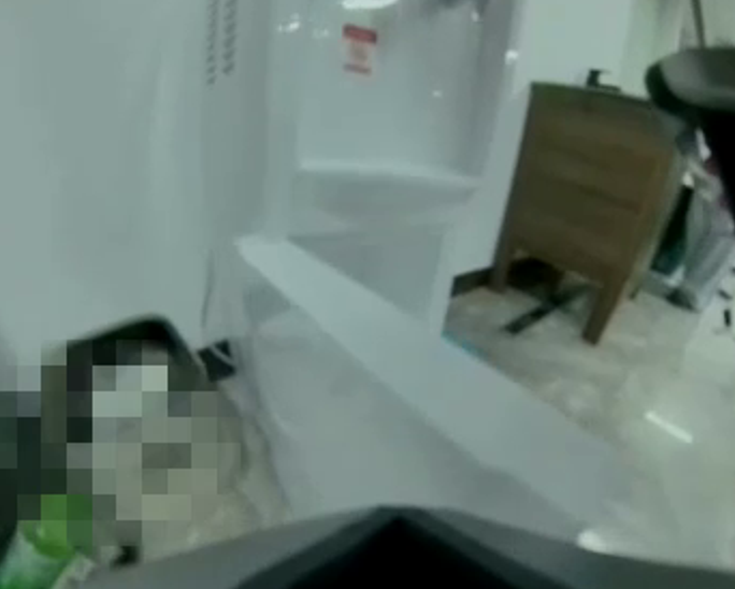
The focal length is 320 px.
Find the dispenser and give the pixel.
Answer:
(375, 37)

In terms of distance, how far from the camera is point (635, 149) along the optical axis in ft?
2.210

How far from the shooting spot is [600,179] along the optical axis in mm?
767

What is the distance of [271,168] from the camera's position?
0.785ft

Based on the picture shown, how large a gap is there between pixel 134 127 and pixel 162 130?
0.039 m

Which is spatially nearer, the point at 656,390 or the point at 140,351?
the point at 140,351

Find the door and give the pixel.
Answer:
[415, 381]

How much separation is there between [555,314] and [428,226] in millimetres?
875

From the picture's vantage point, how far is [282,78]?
0.749ft

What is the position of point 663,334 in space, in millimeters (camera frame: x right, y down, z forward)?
(1163, 115, 984)

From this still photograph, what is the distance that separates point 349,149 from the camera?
0.296 meters

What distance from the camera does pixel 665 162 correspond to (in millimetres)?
618

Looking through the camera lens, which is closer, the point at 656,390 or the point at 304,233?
the point at 304,233

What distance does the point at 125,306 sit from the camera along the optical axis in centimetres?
46.8

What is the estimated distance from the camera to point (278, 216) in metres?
0.254

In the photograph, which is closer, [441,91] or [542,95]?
[441,91]

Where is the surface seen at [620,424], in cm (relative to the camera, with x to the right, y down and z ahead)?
(59.4, 28.9, 58.9)

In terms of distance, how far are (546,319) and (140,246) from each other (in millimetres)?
1097

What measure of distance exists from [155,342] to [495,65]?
0.596m
